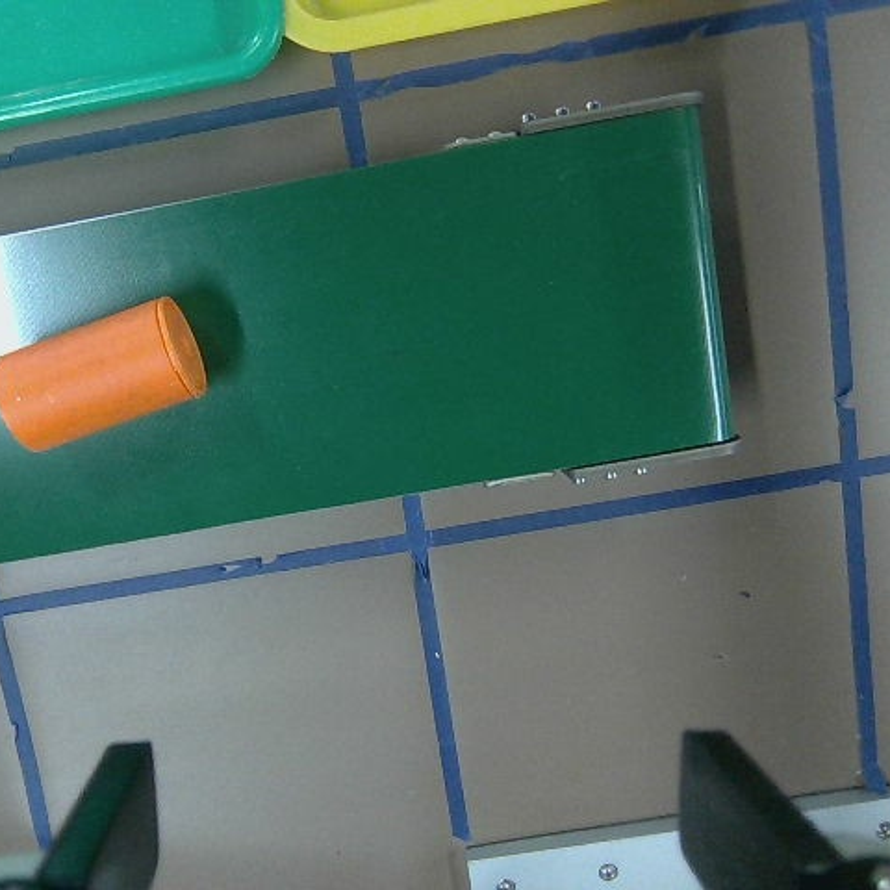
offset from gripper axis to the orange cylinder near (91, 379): 0.122 metres to the left, 0.062 metres up
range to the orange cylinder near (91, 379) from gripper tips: 0.254 metres
